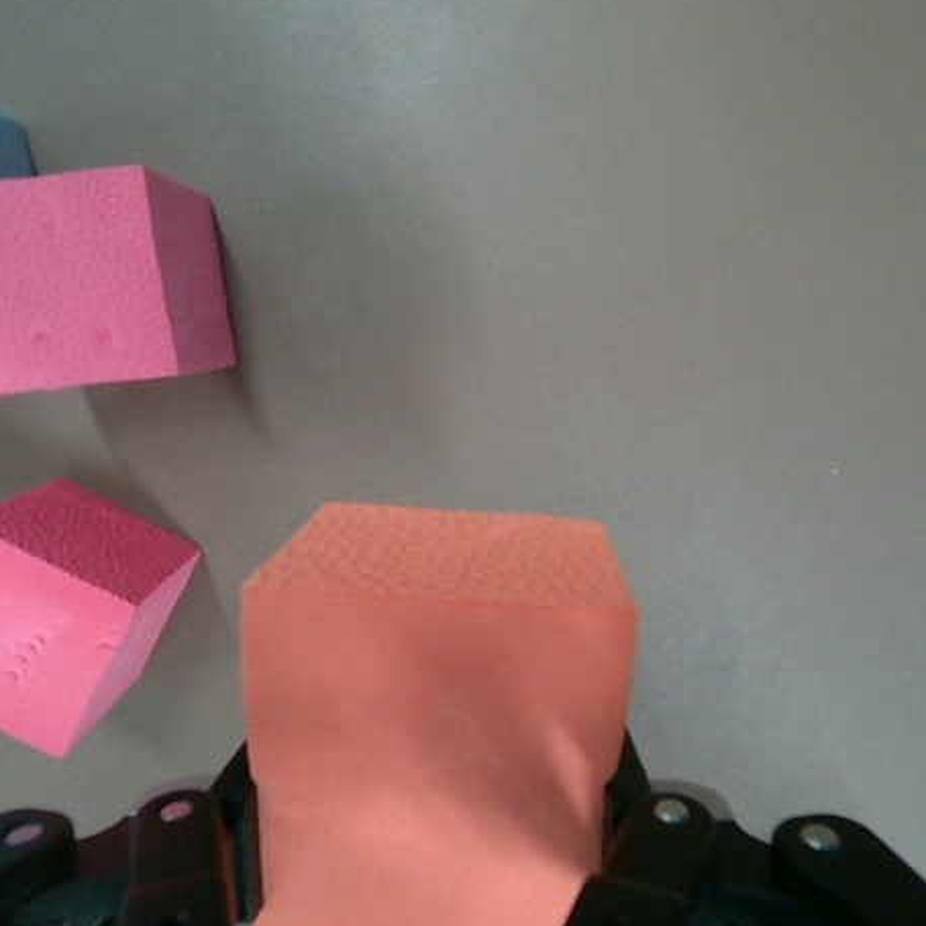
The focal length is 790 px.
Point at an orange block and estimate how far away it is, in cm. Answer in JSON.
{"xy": [439, 653], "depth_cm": 11.3}
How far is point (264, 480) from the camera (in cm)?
30.0
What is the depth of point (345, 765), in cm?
11.7
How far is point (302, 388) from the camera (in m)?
0.293
